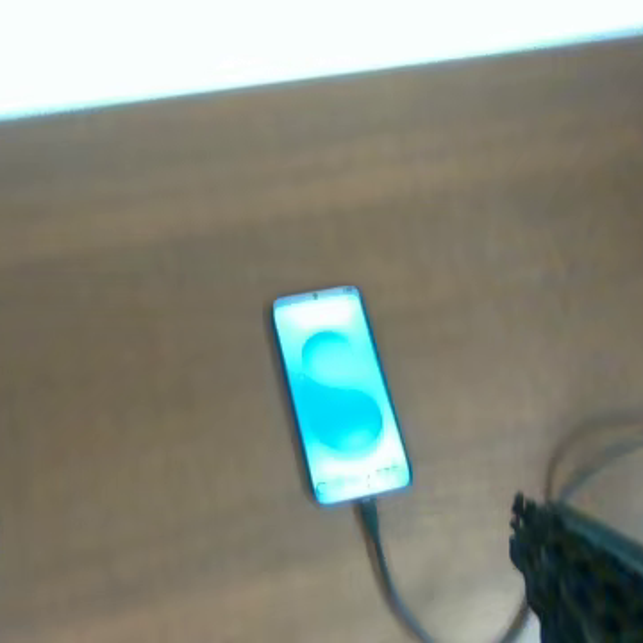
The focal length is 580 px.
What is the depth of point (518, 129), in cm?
56.5
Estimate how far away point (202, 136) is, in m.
0.535
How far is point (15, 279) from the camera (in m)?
0.472
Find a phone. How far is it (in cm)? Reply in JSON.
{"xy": [359, 467], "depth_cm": 42.8}
